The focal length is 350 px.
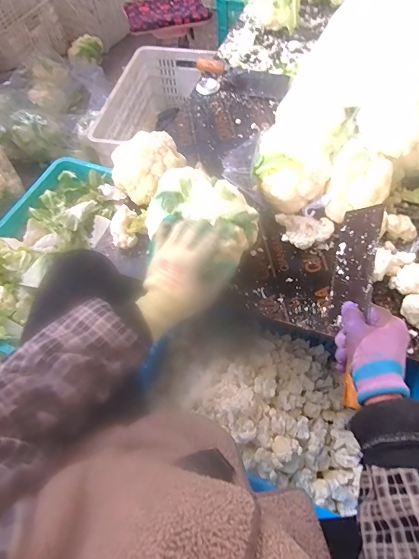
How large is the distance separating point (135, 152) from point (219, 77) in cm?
46.6

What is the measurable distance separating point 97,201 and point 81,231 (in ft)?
0.33

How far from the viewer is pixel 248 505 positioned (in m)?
0.26

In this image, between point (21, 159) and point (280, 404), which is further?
point (21, 159)

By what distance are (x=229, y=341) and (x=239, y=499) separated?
0.60 meters

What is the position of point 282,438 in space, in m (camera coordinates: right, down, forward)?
(0.139, 0.299, 0.661)

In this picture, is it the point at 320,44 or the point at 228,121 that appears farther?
the point at 228,121

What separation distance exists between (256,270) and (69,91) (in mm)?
1378

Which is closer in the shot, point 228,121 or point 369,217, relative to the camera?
point 369,217

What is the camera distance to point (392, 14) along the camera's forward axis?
53.1 cm

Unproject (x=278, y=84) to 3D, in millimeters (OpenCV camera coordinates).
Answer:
(187, -528, 947)

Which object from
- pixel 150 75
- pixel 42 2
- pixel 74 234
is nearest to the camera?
pixel 74 234

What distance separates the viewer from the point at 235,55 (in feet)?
3.44

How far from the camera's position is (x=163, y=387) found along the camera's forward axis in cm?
83.3

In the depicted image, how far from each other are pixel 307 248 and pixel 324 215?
0.07m

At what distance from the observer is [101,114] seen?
110.8 cm

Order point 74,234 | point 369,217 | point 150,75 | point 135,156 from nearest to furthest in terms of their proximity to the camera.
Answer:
point 369,217, point 135,156, point 74,234, point 150,75

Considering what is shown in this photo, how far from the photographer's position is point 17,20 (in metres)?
1.48

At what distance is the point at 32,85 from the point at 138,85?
473 millimetres

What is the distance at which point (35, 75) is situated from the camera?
1456mm

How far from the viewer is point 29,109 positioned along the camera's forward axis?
1.32 meters

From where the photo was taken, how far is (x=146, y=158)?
0.69m

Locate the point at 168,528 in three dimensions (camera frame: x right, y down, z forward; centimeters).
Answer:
(-2.4, 15.0, 21.1)
